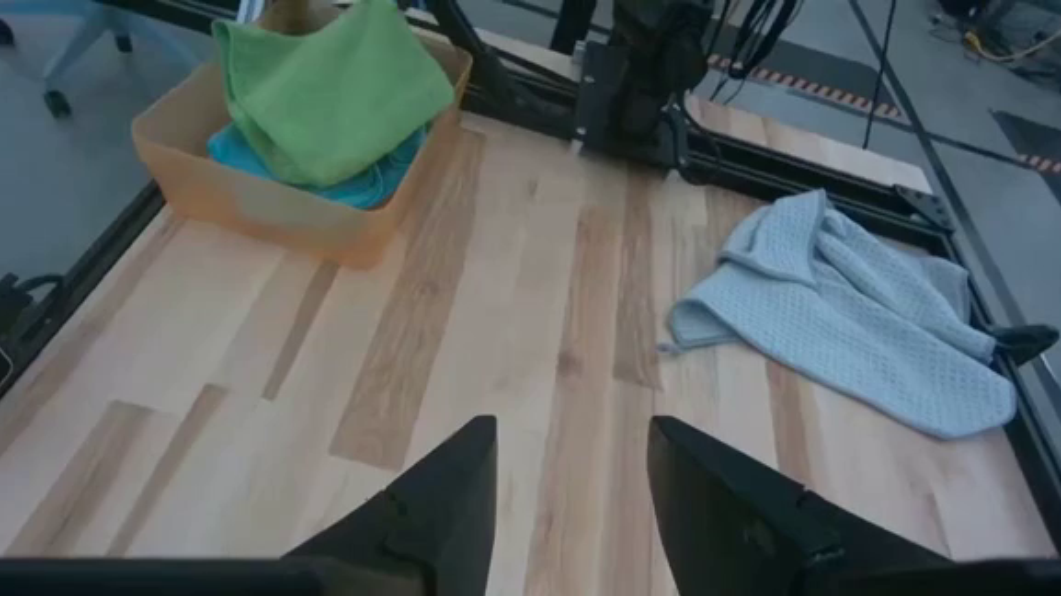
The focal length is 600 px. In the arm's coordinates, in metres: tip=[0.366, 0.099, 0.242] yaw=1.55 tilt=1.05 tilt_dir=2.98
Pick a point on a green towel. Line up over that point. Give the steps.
Green towel: at (333, 91)
Where the gripper would land: below the image
Error right in the image ≈ -0.113 m
Error up in the image ≈ 0.362 m
Image right, in the arm's axes = (cos(yaw), sin(yaw)) = (cos(1.55), sin(1.55)) = (0.021, 1.000)
Image up, in the arm's axes = (-sin(yaw), cos(yaw)) = (-1.000, 0.021)
Move = error right * image right + error up * image up = -0.113 * (0.021, 1.000) + 0.362 * (-1.000, 0.021) = (-0.364, -0.105) m
Target = tip + move = (0.366, 0.099) + (-0.364, -0.105) = (0.002, -0.006) m
Distance to move = sqrt((-0.364)^2 + (-0.105)^2) = 0.379 m
Lined up before moving (within 0.02 m)? 0.379 >= 0.02, so no
